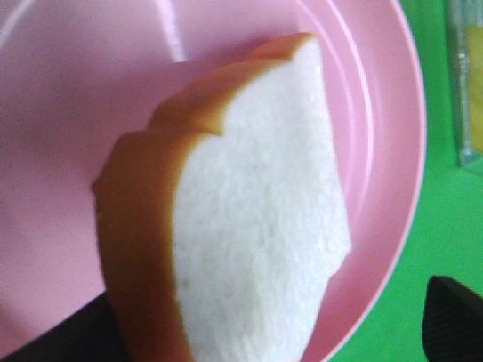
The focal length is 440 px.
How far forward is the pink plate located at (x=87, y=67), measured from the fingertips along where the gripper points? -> 5.0 cm
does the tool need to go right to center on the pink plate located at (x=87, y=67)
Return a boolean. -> false
